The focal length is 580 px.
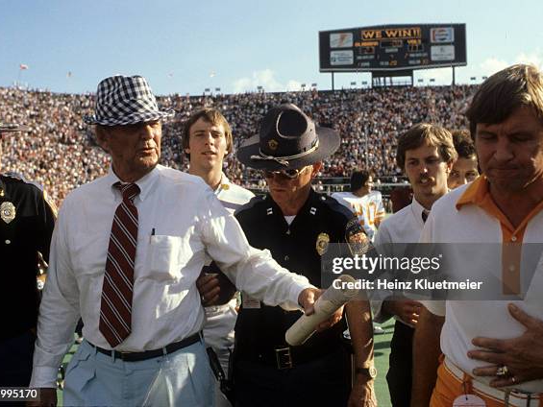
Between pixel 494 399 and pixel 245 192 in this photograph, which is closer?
pixel 494 399

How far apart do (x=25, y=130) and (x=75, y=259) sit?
115 cm

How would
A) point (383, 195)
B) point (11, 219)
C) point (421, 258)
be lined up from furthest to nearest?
point (383, 195), point (11, 219), point (421, 258)

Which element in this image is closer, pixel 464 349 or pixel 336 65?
pixel 464 349

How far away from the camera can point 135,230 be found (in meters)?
2.64

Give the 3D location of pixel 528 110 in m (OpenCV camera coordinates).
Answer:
(0.91, -0.33, 2.03)

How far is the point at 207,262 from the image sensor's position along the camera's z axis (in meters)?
3.00

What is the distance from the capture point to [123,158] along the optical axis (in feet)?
9.09

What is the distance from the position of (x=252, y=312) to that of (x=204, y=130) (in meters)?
2.07

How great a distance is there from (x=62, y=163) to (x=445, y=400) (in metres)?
40.4

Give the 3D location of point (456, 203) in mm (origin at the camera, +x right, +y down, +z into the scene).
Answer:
(757, 2, 2364)

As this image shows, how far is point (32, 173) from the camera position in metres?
35.3

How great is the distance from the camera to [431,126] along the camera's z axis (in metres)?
3.74

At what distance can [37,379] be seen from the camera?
9.06 ft

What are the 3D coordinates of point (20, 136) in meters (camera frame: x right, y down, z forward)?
(-18.06, -4.81, 41.30)

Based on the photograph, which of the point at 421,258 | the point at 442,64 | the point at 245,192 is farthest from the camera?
the point at 442,64

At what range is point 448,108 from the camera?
151 feet

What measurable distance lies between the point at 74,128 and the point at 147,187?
46870 mm

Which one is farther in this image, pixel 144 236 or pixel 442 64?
pixel 442 64

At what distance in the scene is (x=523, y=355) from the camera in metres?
2.01

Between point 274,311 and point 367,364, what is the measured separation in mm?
529

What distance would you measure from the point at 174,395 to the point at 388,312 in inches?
56.1

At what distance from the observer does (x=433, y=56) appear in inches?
1810
